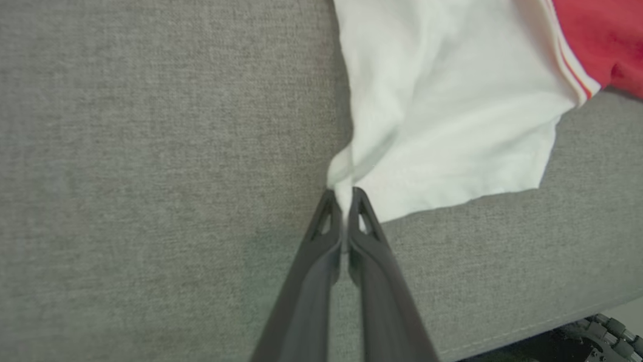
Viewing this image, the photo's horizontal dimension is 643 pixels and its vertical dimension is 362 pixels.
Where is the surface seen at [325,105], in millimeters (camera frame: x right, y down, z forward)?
(2, -31, 121)

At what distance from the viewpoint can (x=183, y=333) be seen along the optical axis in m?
0.11

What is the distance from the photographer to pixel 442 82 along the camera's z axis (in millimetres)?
125

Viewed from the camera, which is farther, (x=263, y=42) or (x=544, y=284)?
(x=544, y=284)

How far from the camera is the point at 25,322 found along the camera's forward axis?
9.8 cm

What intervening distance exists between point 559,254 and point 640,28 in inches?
5.33

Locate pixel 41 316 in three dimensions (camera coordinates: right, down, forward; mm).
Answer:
(-94, 46, 99)

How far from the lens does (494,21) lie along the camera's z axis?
0.13 meters

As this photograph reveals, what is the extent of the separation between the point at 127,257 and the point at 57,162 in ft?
0.13

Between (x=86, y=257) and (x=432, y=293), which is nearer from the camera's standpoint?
(x=86, y=257)

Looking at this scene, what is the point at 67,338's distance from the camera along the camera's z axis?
100 millimetres

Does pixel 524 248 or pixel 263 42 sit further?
pixel 524 248

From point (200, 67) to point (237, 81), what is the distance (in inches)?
0.55

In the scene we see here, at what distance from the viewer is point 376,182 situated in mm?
118

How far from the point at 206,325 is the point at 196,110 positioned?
8.0 cm

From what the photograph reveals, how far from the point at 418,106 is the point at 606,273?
0.499 feet

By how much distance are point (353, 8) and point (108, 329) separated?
149 mm

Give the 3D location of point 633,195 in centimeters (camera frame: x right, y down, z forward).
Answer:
(18.3, 0.8, 15.9)

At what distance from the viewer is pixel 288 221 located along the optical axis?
0.12 metres

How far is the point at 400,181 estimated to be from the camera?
120 mm

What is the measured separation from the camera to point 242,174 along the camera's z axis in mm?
113
